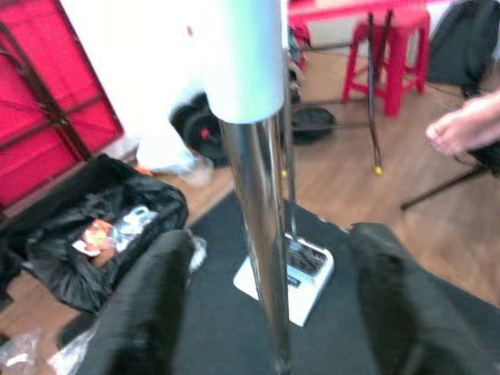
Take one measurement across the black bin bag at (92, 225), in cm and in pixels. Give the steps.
Real size ~ 44.3 cm
Opposite edges: (39, 279), (144, 175)
Size in pixels = sqrt((144 - 39)**2 + (279 - 175)**2) = 148 px
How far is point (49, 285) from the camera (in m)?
0.871
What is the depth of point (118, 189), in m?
1.141
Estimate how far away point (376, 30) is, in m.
1.220
